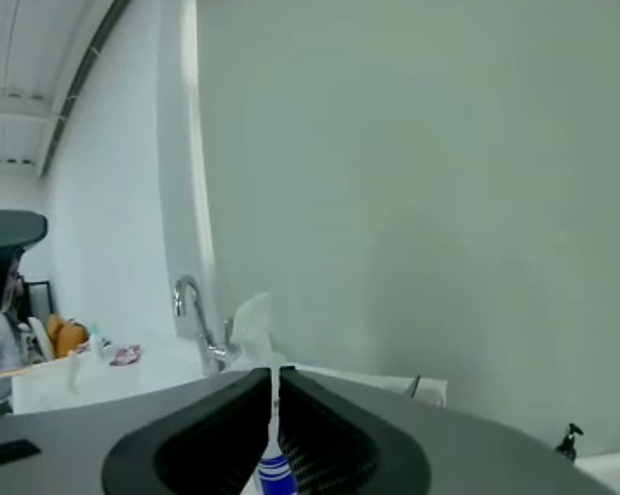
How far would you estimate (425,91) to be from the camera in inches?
20.61

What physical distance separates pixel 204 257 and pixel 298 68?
2.348 ft

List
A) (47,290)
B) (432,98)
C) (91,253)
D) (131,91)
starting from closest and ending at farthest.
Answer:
(432,98) < (131,91) < (91,253) < (47,290)

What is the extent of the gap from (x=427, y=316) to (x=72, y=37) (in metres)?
2.756

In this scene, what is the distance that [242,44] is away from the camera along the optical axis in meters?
0.773

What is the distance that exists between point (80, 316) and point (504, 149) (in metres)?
2.648

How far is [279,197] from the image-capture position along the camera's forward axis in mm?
759

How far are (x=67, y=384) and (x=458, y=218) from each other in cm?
108.6

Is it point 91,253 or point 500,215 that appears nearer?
point 500,215

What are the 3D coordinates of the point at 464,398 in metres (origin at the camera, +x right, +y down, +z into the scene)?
(0.371, 0.358, 0.548)

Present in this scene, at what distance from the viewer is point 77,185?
1.463 meters

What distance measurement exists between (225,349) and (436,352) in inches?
19.74

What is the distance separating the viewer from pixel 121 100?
0.968 meters

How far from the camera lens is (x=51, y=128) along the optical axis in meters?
1.844

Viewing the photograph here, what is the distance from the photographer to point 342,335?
70.0 centimetres

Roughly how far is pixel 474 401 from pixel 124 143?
152.0 cm

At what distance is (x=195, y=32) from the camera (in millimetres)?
899

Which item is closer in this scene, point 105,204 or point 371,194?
point 371,194

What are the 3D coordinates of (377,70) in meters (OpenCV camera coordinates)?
(0.176, -0.433, 0.570)

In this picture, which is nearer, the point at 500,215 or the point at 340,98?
the point at 500,215

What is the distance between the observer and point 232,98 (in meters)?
0.820

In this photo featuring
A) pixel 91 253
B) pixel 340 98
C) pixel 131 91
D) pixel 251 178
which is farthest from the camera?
pixel 91 253

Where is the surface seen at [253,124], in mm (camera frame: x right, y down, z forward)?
(-178, -398, 782)
